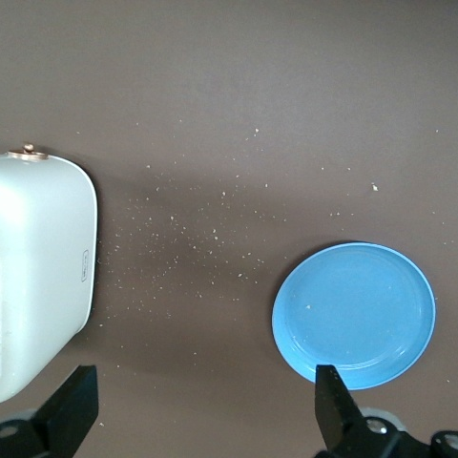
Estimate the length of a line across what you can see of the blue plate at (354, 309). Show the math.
True span ≈ 19.7 cm
Opposite edges: (276, 299), (432, 331)
Span in pixels = sqrt((432 - 276)^2 + (331 - 299)^2) = 159 px
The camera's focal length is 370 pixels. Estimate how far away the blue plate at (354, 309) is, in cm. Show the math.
Distance = focal length * true span / span in pixels = 370 * 19.7 / 159 = 45.8 cm
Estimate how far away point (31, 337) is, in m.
0.33
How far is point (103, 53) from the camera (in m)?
0.41
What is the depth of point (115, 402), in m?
0.52
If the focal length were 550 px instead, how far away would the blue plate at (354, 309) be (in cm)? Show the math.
Distance = focal length * true span / span in pixels = 550 * 19.7 / 159 = 68.1 cm
